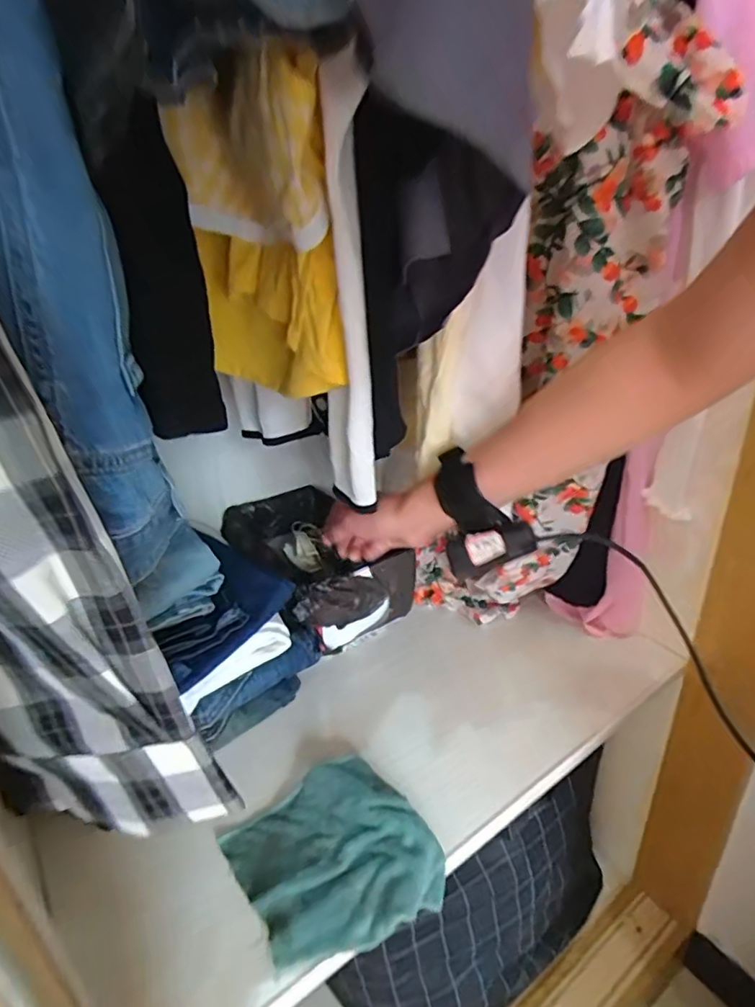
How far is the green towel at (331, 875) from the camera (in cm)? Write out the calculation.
Edge pixels: (255, 910), (418, 813)
Actual size ≈ 16.2 cm
Size in pixels = √((418 - 255)² + (910 - 813)²) = 190 px
Focal length ≈ 570 px
Depth = focal length · actual size / size in pixels = 570 · 16.2 / 190 = 48.6 cm
